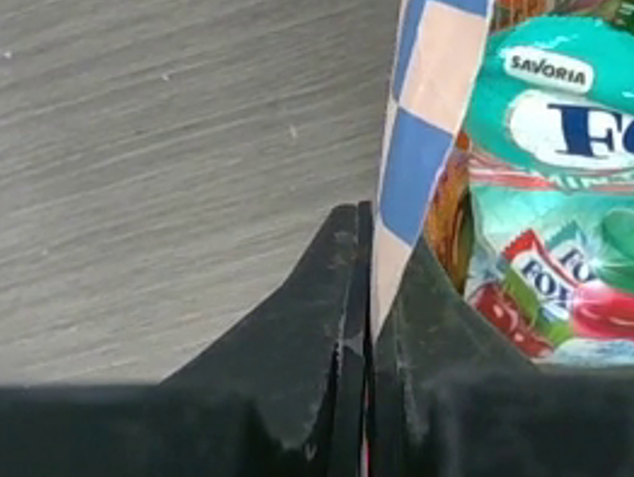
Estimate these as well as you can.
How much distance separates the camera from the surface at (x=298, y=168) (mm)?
385
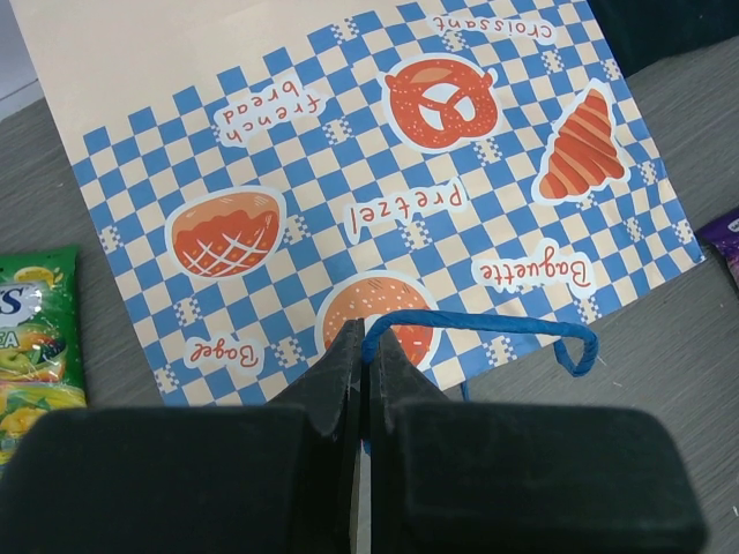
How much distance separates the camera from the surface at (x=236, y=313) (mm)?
200
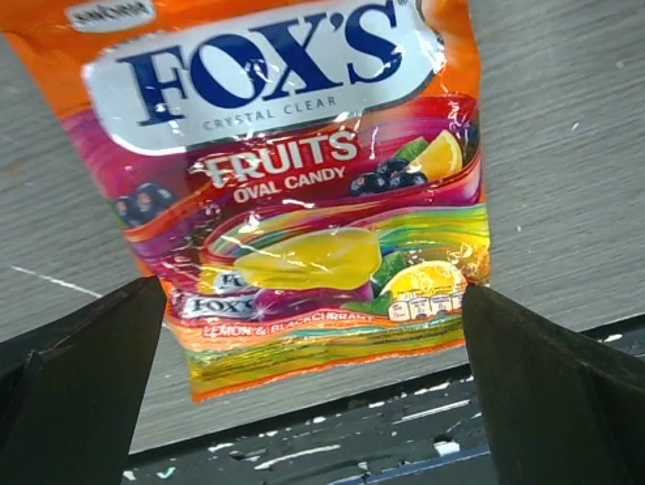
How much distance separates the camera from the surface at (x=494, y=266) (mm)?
215
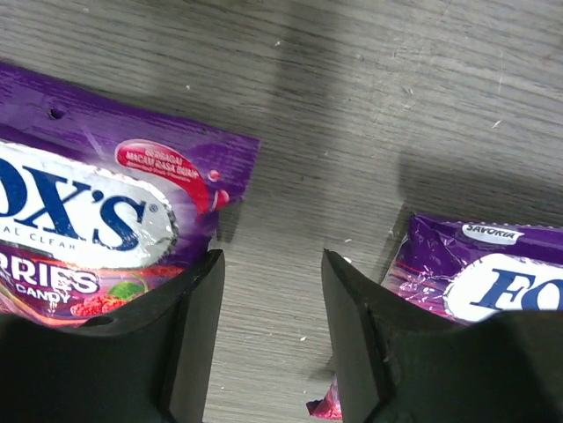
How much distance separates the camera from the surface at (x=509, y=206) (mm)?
140
